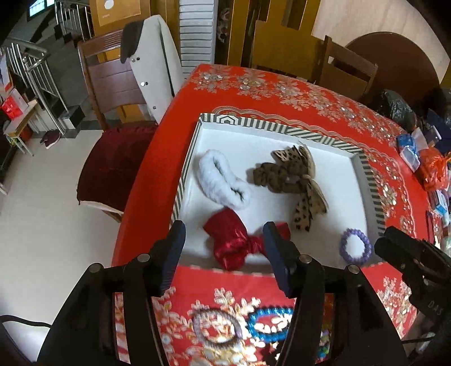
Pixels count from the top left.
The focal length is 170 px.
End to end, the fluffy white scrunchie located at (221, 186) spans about 7.7 cm.
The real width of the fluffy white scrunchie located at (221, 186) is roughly 4.5 cm.
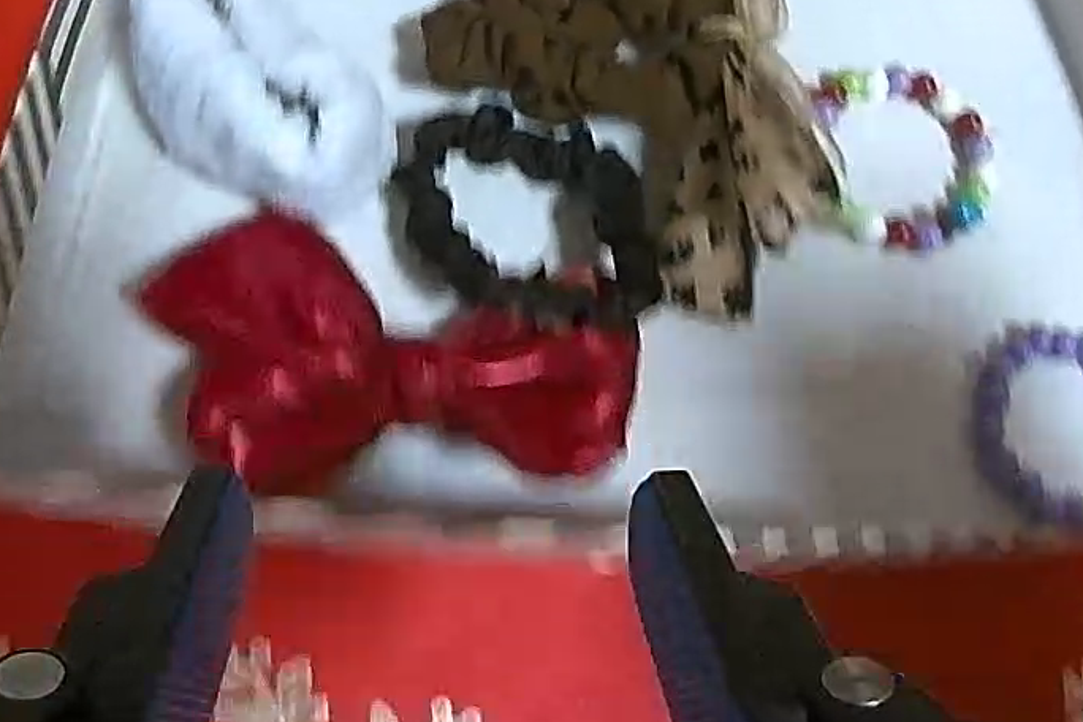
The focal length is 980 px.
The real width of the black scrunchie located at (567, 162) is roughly 6.6 cm.
